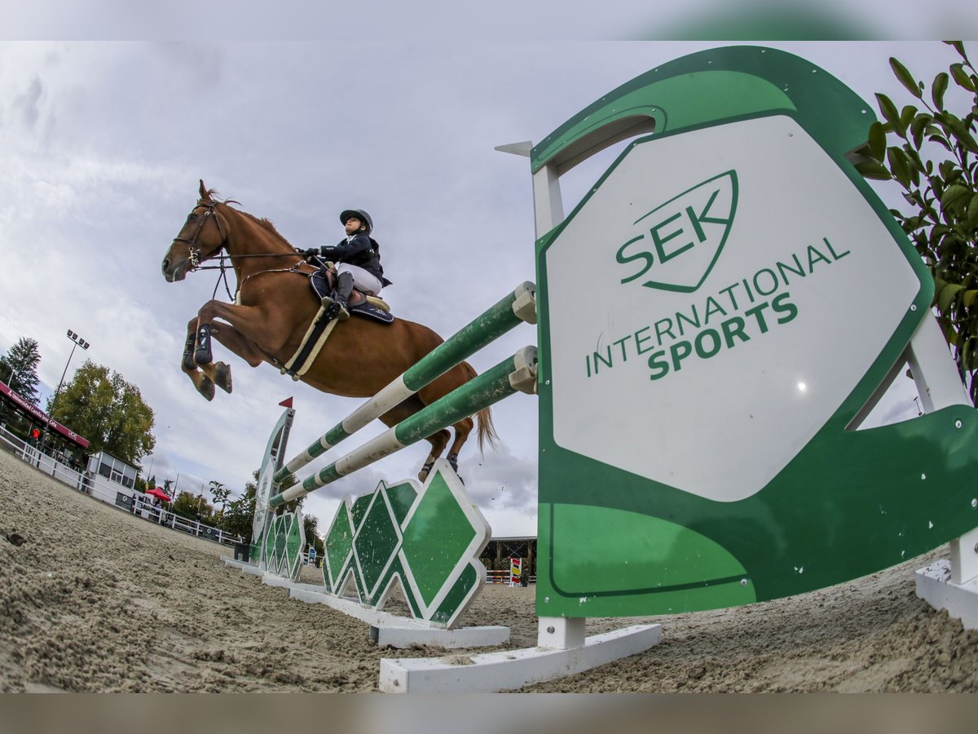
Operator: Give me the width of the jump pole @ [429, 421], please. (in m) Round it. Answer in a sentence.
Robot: To grasp the jump pole @ [429, 421], the gripper must open about 0.1 meters.
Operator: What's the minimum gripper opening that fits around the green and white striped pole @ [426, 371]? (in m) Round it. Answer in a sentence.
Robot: The real width of the green and white striped pole @ [426, 371] is roughly 0.1 meters.
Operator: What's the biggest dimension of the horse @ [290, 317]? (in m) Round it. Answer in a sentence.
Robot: The span of the horse @ [290, 317] along its longest direction is 2.7 meters.
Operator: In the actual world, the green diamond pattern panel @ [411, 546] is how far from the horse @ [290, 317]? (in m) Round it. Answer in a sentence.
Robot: The distance from the green diamond pattern panel @ [411, 546] to the horse @ [290, 317] is 2.2 meters.
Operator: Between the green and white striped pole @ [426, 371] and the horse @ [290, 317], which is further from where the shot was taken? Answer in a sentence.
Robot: Out of the horse @ [290, 317] and the green and white striped pole @ [426, 371], the one further from the camera is the horse.
